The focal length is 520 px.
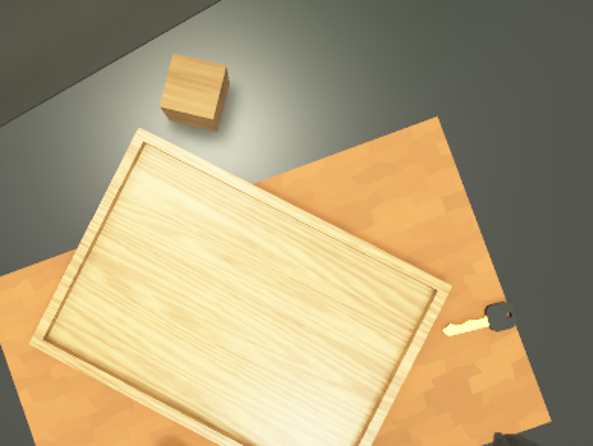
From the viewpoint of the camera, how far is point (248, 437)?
36.9 cm

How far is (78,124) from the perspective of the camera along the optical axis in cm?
37.7

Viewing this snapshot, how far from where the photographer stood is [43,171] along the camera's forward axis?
1.225 feet

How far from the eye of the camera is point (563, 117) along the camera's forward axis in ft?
1.315

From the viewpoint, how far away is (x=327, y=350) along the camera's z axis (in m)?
0.377

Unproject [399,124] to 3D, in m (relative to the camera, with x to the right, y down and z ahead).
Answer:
(0.073, -0.071, 0.393)

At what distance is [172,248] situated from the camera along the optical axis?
373 millimetres

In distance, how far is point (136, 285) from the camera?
0.370 metres

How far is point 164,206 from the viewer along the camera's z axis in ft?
1.229

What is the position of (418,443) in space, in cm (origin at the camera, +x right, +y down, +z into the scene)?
(8.7, 15.9, 38.0)
